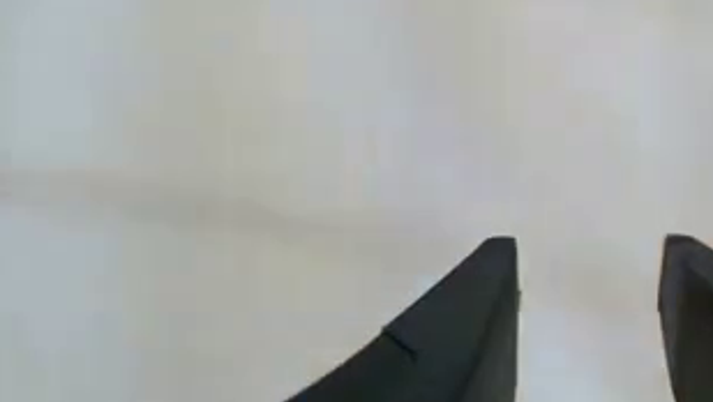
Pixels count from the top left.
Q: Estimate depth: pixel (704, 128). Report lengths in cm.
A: 18.4 cm
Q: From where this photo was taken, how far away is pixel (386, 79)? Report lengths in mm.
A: 183 mm
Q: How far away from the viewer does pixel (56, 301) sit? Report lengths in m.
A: 0.186 m
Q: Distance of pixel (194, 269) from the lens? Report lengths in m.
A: 0.185 m
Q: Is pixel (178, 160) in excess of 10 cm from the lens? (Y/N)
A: Y
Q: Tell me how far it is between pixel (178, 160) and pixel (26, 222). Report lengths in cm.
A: 3.5 cm
